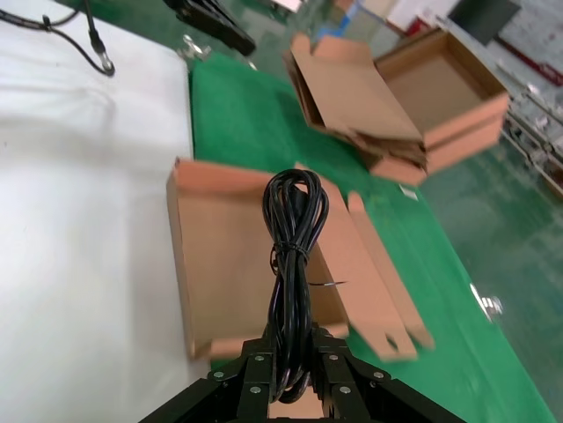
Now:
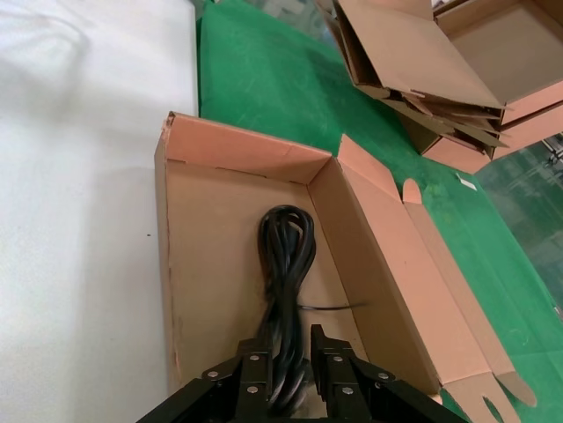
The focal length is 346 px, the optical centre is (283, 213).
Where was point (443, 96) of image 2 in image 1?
[373, 131]
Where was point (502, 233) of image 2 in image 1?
[434, 232]
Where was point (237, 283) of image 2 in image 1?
[223, 265]
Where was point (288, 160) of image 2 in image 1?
[257, 184]
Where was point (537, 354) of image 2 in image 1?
[446, 317]
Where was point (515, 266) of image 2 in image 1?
[440, 256]
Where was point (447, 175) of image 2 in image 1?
[391, 188]
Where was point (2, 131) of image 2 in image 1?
[71, 174]
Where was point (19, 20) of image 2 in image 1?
[69, 95]
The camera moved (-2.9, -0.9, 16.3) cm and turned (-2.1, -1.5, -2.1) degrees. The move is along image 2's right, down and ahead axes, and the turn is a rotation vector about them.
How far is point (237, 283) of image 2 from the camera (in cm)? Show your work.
In image 1: (223, 265)
Lens distortion: small
Without the rotation = (223, 265) rotated by (2.1, 1.5, 2.1) degrees = (231, 250)
Shift in y = 250 − 283 = -33 px
Pixels from centre = 250 − 213 = 37 px
Depth = (focal length × move down − pixels from centre × move ahead) / shift = (346 × (-0.9) − 37 × 16.3) / (-33) = (-311.4 − 603.1) / (-33) = -914.5 / (-33) = 27.7 cm
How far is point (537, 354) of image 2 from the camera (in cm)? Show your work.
In image 1: (446, 317)
Lens distortion: small
Without the rotation = (446, 317) rotated by (2.1, 1.5, 2.1) degrees = (452, 311)
Shift in x = 452 − 537 = -85 px
Pixels from centre = 452 − 283 = 169 px
Depth = (focal length × move right − pixels from centre × move ahead) / shift = (346 × (-2.9) − 169 × 16.3) / (-85) = (-1003.4 − 2754.7) / (-85) = -3758.1 / (-85) = 44.2 cm
